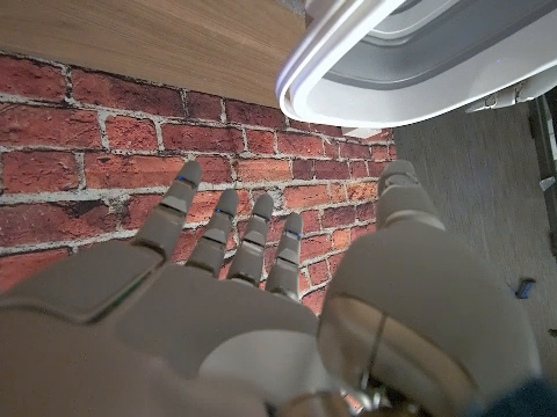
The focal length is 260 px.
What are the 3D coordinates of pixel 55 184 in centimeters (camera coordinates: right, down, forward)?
(-35.3, -3.4, 41.0)

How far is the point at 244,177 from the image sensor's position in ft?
2.015

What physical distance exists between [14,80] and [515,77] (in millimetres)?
646

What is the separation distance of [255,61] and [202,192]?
263 mm

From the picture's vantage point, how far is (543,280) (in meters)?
1.451

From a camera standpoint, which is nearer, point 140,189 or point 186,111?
point 140,189

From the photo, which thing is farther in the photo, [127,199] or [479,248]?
[479,248]

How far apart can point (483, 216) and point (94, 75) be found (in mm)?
1915

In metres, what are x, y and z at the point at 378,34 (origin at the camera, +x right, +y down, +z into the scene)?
(0.121, -0.195, 0.318)

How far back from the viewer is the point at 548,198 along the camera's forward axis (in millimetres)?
1384

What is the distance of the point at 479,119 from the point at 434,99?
1.523 meters

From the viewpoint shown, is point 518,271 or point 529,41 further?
point 518,271

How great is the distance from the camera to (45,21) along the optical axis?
35.0 centimetres

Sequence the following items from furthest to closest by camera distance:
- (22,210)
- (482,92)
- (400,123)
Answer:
1. (22,210)
2. (400,123)
3. (482,92)

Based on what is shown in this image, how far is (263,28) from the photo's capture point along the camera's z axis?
0.426 m

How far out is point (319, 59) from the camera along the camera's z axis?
18.1 centimetres

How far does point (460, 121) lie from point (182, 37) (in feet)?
5.385

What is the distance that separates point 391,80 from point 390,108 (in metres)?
0.031

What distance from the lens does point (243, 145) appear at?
24.61 inches

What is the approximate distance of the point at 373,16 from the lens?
150 mm

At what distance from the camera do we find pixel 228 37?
1.421 feet

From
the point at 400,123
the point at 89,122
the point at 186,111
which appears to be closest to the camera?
the point at 400,123

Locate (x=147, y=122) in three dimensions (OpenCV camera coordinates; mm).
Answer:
(-253, -154, 505)
